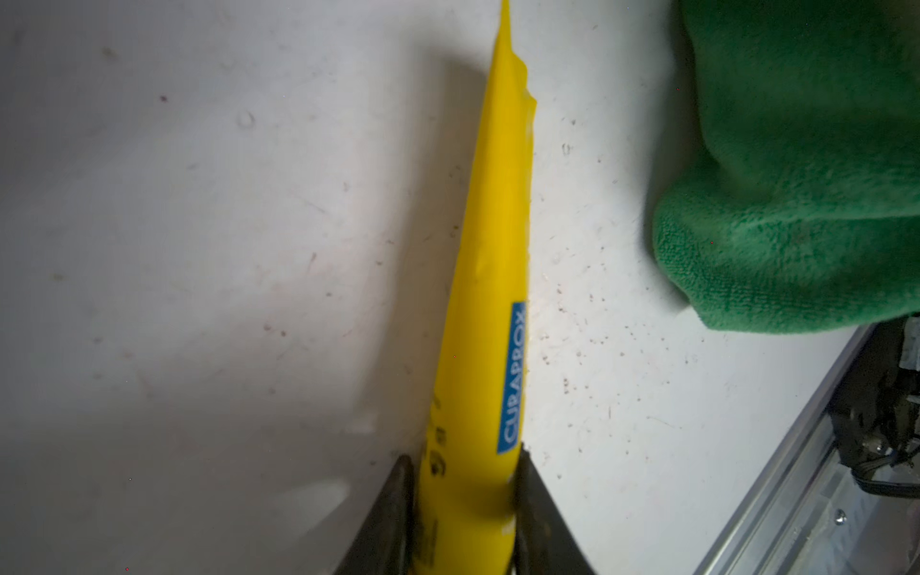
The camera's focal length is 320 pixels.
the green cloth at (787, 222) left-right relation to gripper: right
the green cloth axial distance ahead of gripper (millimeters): 32
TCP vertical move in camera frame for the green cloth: up
